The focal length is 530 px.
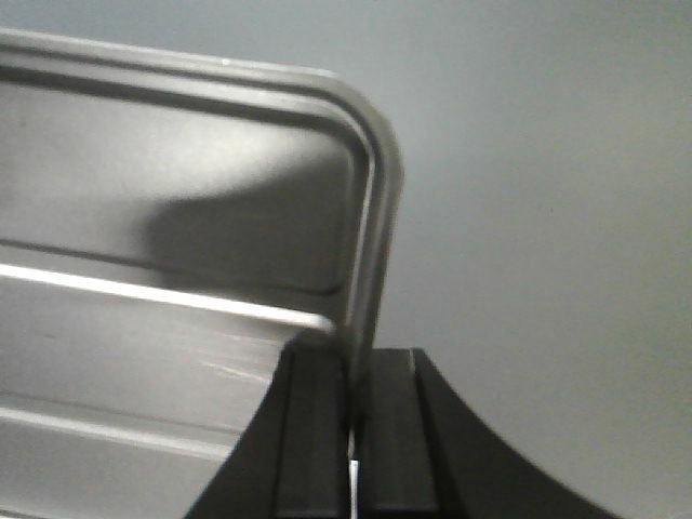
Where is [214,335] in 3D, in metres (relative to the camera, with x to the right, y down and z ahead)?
(-0.034, 0.025, 0.138)

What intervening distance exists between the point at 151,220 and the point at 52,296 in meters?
0.033

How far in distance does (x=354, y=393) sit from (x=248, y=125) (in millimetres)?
66

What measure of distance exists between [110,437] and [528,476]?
129 millimetres

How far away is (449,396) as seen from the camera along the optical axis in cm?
9.6

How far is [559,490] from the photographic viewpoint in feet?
0.226

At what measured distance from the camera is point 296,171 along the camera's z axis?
0.122 meters

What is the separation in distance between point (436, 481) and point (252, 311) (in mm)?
68

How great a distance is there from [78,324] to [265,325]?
0.172ft

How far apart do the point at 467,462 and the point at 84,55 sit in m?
0.112

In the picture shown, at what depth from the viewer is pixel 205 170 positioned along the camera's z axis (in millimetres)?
130

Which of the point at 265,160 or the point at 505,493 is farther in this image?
the point at 265,160

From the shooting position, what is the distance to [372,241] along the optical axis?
0.117 m

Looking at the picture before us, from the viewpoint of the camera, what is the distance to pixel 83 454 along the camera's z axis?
0.163 m

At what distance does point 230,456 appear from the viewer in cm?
7.9

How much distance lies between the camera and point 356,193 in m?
0.120

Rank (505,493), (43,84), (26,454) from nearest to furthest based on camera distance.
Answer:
(505,493) → (43,84) → (26,454)

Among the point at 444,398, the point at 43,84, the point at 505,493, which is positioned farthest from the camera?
the point at 43,84

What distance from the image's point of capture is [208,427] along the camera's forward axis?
15.1cm

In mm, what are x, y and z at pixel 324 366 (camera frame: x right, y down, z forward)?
(-5, 26, 109)

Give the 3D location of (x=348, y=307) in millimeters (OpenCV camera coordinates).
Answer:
(0, 16, 129)

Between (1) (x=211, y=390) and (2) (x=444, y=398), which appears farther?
(1) (x=211, y=390)

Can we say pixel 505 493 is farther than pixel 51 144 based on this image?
No
